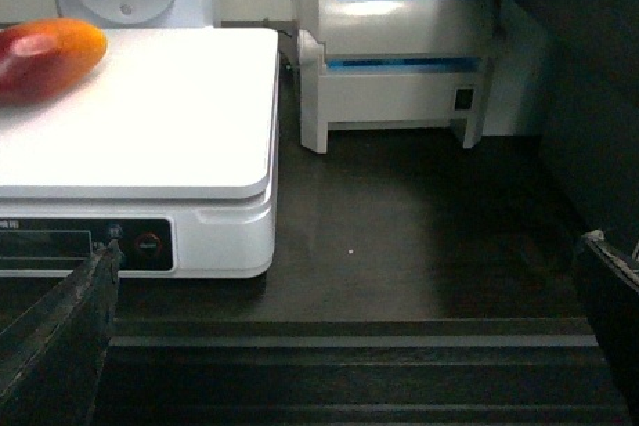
What left-right shift would put the TCP in line with the checkout @ (x=387, y=251)? Give it in m. Answer in a sentence.
Lining my fingers up with the checkout @ (x=387, y=251) takes a sideways move of 0.065 m right.
Along the line the hand is pointing, how far ahead of the fingertips does the checkout @ (x=387, y=251) lie? Give it in m. Answer in a sentence.
The checkout @ (x=387, y=251) lies ahead of the gripper tips, along the gripper axis, by 0.243 m.
